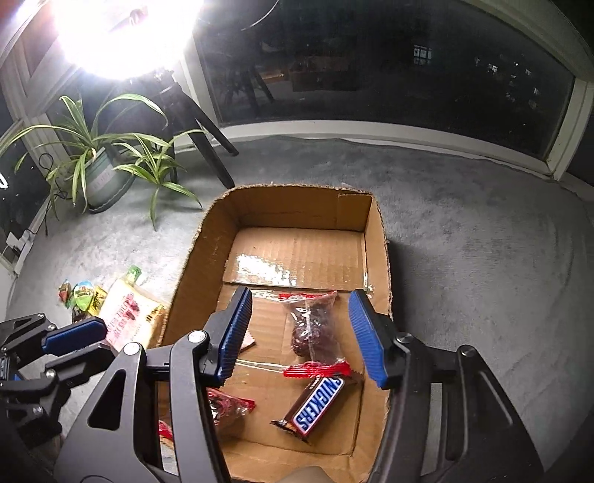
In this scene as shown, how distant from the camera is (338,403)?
0.15 metres

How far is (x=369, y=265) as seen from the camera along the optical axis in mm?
220

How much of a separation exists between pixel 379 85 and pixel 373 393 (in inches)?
17.16

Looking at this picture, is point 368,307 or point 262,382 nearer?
point 368,307

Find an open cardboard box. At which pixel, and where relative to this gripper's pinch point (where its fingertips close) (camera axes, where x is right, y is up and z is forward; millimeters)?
(378,237), offset (71, 34, 67)

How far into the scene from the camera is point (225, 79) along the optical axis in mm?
344

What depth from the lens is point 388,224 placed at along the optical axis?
26.9 cm

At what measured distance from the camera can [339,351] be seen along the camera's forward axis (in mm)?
174

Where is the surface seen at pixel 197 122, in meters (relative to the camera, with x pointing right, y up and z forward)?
(-0.142, 0.157, 0.270)

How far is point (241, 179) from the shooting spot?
34.6cm

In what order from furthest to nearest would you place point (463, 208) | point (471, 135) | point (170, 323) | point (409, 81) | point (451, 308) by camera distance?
point (471, 135) > point (409, 81) > point (463, 208) > point (451, 308) > point (170, 323)

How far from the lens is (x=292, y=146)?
38.5cm

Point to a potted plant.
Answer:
[100, 174]

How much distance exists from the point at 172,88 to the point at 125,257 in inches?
10.13

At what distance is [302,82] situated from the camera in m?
0.34

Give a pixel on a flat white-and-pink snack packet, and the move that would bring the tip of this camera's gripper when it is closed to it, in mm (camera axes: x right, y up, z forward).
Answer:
(128, 315), offset (-191, -53, 61)

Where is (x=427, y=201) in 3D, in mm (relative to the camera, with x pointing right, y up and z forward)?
(182, 48, 285)

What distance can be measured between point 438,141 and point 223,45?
1.444 ft

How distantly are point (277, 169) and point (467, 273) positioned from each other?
12.18 inches

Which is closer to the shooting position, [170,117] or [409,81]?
[170,117]
